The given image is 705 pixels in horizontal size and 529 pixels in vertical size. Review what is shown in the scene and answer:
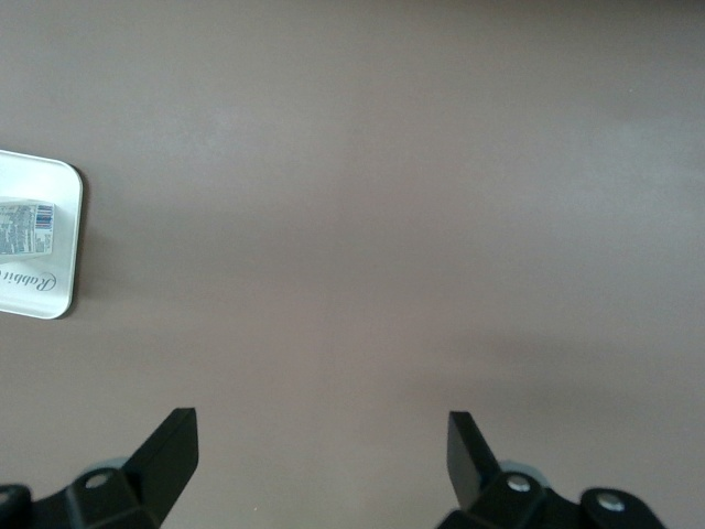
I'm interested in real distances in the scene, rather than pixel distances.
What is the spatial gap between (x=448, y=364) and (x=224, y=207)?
1.244 ft

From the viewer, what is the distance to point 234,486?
0.632m

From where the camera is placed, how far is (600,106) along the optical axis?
21.66 inches

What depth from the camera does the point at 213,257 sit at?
0.589m

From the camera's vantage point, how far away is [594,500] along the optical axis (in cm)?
9.7

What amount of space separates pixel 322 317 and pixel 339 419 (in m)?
0.152

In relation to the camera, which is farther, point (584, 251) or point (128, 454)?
point (128, 454)

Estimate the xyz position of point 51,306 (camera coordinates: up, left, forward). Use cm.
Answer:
(-5.8, 43.0, 59.7)

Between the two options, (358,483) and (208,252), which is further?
(358,483)

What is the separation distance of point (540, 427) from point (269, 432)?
39.1 cm

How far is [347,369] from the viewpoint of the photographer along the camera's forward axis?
23.78 inches

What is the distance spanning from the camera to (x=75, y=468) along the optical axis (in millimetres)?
635

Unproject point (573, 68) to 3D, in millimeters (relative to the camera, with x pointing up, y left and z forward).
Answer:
(255, -281, 545)

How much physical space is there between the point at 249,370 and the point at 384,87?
0.430 metres

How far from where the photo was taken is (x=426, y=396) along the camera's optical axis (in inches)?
23.86

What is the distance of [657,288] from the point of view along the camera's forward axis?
1.897 ft
